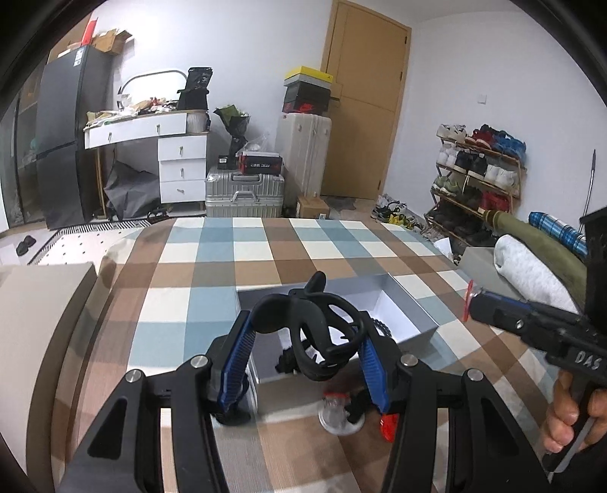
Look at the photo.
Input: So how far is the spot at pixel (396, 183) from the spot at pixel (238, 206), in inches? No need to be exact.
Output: 64
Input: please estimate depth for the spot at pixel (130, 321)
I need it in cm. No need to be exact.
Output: 21
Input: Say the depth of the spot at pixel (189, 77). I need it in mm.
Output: 1026
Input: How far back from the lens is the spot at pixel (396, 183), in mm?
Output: 2161
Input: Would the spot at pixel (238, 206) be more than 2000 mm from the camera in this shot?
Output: No
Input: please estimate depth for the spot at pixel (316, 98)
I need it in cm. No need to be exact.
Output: 138
